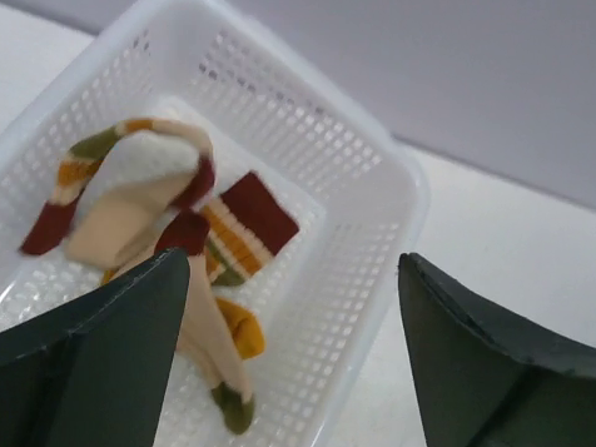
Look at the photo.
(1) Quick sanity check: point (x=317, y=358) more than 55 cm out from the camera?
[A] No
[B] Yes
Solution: A
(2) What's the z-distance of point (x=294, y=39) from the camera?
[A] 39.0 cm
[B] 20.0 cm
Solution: A
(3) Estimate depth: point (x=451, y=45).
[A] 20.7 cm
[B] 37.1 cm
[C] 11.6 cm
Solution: B
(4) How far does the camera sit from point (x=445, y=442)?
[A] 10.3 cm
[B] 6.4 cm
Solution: A
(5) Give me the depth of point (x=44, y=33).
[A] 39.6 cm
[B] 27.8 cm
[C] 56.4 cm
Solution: A
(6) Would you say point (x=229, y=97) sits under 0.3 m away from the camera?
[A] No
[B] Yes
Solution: A
